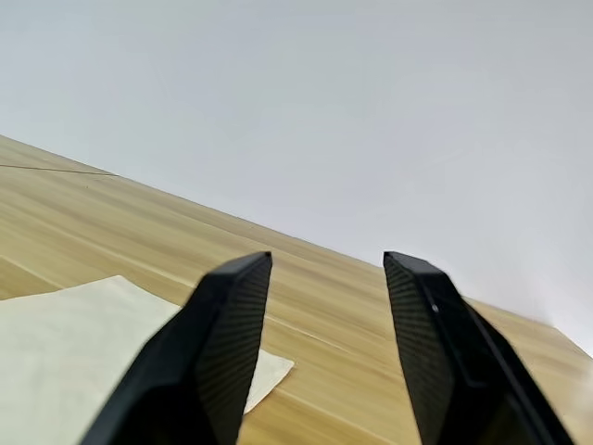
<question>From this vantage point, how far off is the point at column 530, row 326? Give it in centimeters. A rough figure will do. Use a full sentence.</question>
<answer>The point at column 530, row 326 lies at roughly 56 centimeters from the camera.</answer>
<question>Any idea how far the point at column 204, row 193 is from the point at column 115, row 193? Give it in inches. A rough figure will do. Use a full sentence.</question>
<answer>A string stretched from the point at column 204, row 193 to the point at column 115, row 193 would measure 7 inches.</answer>
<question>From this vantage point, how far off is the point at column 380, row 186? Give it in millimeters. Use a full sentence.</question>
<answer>The depth of the point at column 380, row 186 is 588 millimeters.</answer>
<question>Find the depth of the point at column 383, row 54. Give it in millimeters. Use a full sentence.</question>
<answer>The range from the camera to the point at column 383, row 54 is 521 millimeters.</answer>
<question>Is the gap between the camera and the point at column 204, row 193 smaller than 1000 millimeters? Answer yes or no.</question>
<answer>Yes</answer>
